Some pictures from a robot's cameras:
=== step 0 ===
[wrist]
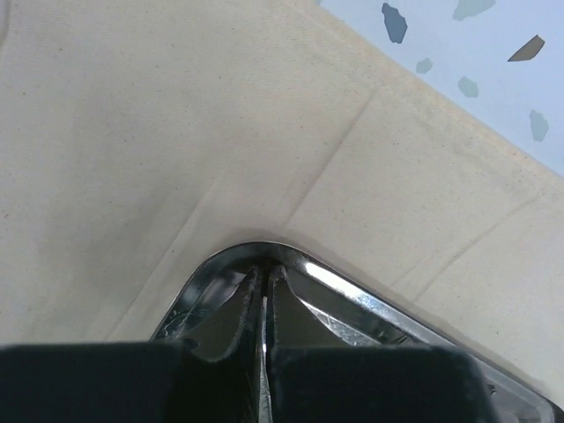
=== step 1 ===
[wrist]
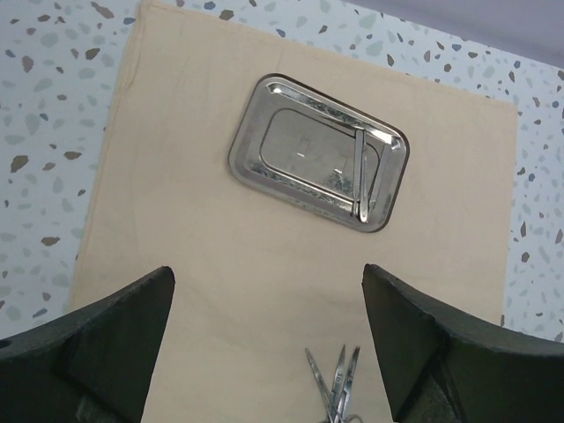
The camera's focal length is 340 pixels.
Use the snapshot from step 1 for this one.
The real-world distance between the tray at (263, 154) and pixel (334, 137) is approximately 10.7 cm.
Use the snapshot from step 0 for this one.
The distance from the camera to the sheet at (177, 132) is 13.1 cm.
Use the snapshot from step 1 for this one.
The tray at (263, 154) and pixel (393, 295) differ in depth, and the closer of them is pixel (393, 295).
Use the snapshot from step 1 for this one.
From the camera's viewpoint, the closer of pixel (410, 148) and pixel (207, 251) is pixel (207, 251).
